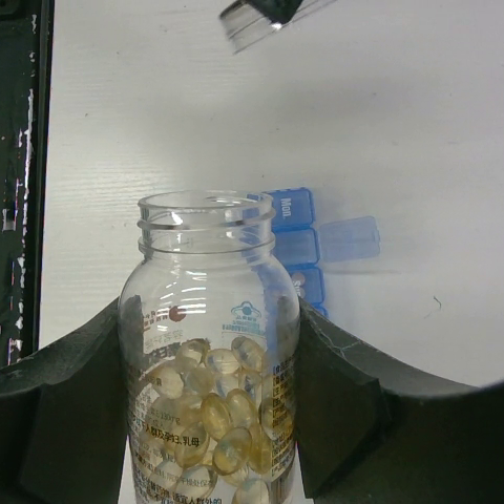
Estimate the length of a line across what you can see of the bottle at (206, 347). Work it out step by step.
Actual size ≈ 4.6 cm
Edges: (121, 347), (295, 347)
Size in pixels = 295 − 121 = 174 px
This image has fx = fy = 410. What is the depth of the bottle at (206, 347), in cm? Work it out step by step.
Depth = focal length × actual size ÷ size in pixels = 410 × 4.6 ÷ 174 = 10.8 cm
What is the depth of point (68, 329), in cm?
32.1
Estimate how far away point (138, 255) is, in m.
0.323
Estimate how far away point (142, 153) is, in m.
0.332
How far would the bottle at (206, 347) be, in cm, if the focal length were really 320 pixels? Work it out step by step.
Depth = focal length × actual size ÷ size in pixels = 320 × 4.6 ÷ 174 = 8.5 cm
